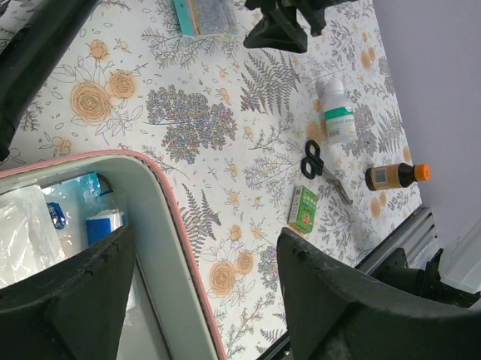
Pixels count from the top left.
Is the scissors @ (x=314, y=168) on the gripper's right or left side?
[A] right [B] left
A
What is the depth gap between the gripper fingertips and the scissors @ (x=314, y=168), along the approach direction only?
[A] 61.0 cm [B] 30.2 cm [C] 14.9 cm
B
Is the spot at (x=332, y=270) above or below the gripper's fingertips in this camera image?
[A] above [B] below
B
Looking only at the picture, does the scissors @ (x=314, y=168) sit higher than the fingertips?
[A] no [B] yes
B
